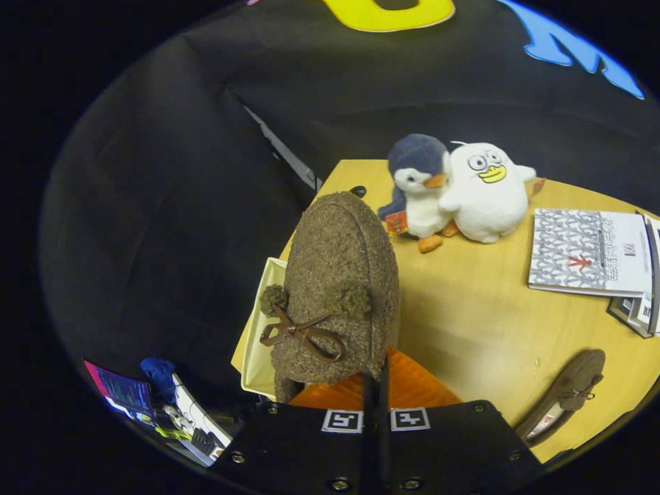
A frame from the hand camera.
**Question:** Does the photo show a plush penguin?
**Answer:** Yes.

**Question:** Has the wooden table seen at (476, 325) got more than 20 in of space between it and the camera?
**Answer:** No.

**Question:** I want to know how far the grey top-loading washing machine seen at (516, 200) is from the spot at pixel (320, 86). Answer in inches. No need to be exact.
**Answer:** No grey top-loading washing machine in view.

**Question:** distance from camera to the spot at pixel (502, 145)? Answer in inches. No need to be exact.
**Answer:** 16 in.

